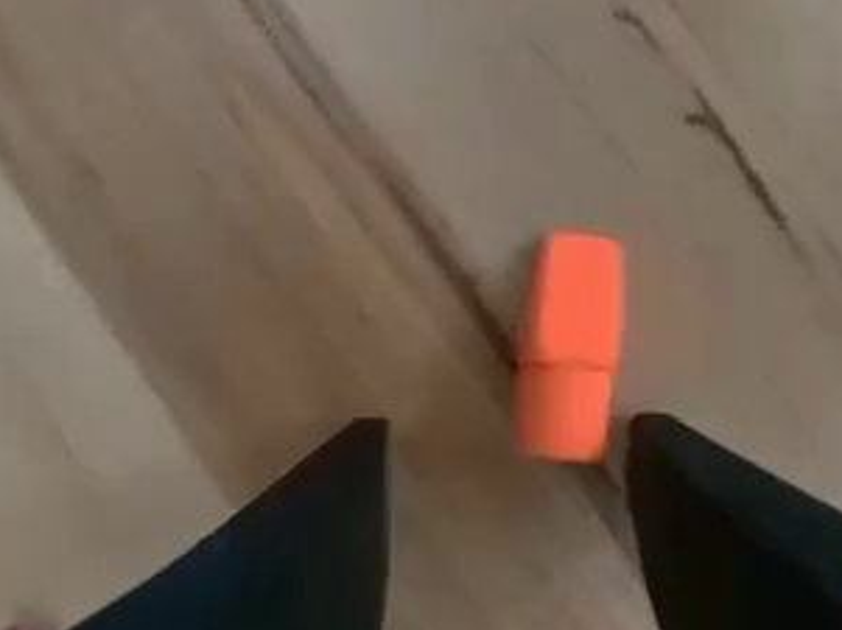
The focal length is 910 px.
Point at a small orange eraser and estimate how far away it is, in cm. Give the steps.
Pixel: (569, 343)
Edge pixels: (554, 459), (582, 231)
Size in the image = √((582 − 554)² + (459 − 231)²) = 230 px
Real size ≈ 2.6 cm
Depth = focal length × real size / size in the image = 910 × 2.6 / 230 = 10.3 cm
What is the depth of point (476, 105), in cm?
10.0
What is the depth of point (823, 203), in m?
0.099
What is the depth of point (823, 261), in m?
0.100
